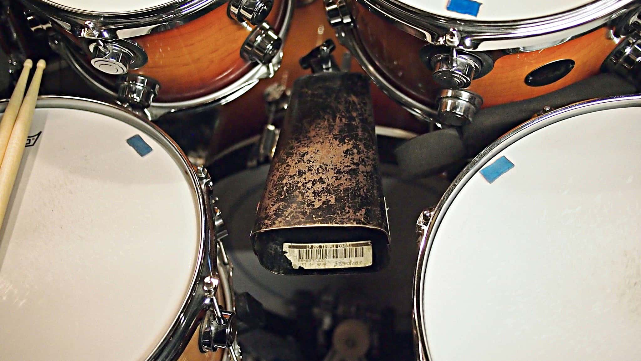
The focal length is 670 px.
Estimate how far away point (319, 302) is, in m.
0.862
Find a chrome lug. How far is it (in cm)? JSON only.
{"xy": [458, 106], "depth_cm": 67.4}
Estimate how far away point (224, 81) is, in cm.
79.4
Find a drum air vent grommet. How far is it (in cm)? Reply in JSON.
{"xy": [549, 72], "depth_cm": 66.8}
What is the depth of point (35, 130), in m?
0.700
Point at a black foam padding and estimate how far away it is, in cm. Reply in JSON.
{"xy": [495, 127], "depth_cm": 70.3}
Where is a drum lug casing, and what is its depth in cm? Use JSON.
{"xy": [117, 56], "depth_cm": 69.6}
